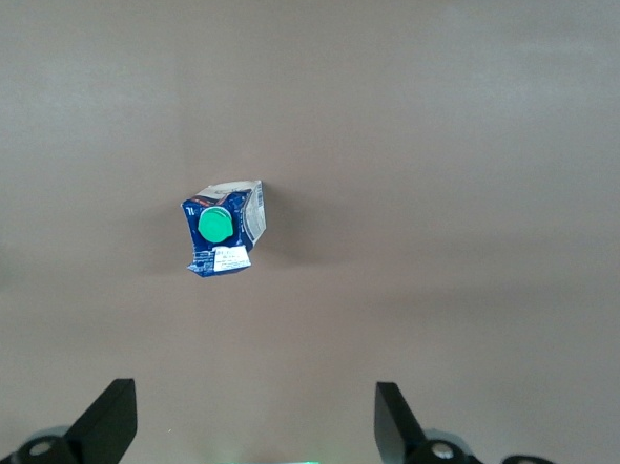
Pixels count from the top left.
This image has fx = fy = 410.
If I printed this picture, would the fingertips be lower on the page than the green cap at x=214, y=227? Yes.
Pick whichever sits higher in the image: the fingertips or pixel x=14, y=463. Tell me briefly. In the image, the fingertips appear higher than pixel x=14, y=463.
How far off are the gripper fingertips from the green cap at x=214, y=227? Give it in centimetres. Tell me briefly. The green cap at x=214, y=227 is located 24.6 centimetres from the end effector's fingertips.
